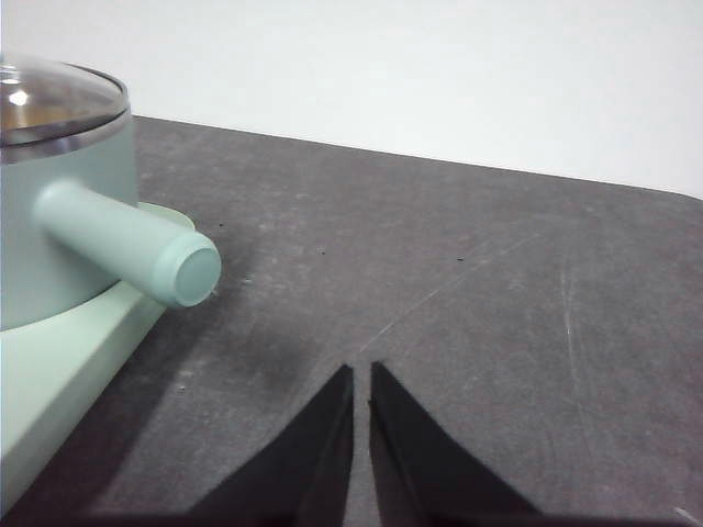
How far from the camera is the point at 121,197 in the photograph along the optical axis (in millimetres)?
262

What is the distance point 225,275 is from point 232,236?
6.5 centimetres

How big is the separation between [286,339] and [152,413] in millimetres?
95

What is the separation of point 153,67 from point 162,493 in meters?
0.619

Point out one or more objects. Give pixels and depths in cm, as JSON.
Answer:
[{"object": "grey table", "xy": [494, 298], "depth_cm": 41.2}, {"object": "pot handle", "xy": [132, 245], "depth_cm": 19.4}]

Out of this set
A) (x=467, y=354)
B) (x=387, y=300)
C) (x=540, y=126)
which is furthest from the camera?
(x=540, y=126)

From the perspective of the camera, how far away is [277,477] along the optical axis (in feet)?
0.244

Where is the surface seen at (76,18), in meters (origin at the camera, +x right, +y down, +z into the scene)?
(-0.378, -0.325, 0.659)

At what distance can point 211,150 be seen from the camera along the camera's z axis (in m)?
0.634

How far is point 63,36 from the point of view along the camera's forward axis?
2.211 ft

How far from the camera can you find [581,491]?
0.260 meters

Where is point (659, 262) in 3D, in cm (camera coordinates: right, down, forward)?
(30.5, 0.1, 50.7)

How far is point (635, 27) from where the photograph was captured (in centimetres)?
60.6

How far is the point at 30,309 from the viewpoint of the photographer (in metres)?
0.234

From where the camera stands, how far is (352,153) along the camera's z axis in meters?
0.699

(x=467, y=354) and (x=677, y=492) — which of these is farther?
(x=467, y=354)

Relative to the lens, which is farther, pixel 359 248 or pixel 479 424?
pixel 359 248

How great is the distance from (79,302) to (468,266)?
31.5 cm
